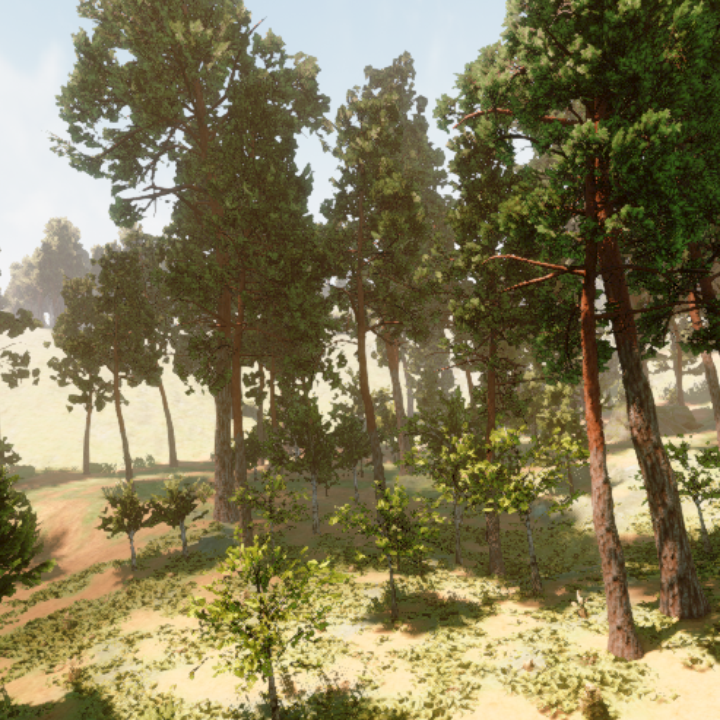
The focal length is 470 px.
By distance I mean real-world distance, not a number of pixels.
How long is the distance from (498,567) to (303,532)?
46.6 ft

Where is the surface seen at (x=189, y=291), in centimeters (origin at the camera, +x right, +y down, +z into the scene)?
(-1227, -482, 3356)

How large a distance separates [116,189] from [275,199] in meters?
17.0

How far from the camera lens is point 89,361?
45388 millimetres

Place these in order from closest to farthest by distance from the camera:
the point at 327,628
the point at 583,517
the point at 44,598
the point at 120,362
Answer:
1. the point at 327,628
2. the point at 44,598
3. the point at 583,517
4. the point at 120,362

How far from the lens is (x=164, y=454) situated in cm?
6547

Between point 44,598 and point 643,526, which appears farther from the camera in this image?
point 643,526

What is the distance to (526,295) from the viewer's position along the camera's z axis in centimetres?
2383

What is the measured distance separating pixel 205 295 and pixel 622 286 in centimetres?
2526

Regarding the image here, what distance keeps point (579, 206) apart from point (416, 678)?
1701cm

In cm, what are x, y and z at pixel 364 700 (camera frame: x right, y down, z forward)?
(12, 1011, 1320)

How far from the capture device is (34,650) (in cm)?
1950

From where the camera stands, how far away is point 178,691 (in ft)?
47.6

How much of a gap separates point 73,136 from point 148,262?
28346 mm

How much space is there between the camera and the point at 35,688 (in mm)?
15201

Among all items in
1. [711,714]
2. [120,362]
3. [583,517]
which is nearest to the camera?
[711,714]

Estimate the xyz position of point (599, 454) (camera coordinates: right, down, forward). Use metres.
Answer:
(7.33, 2.95, 14.35)

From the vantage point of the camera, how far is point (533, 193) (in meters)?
16.0

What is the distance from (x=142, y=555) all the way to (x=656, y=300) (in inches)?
1274

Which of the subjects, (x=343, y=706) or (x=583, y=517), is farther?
(x=583, y=517)

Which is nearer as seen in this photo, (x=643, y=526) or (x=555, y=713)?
(x=555, y=713)

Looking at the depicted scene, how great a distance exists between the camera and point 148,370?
47.9 metres

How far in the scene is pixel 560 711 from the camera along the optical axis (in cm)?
1141
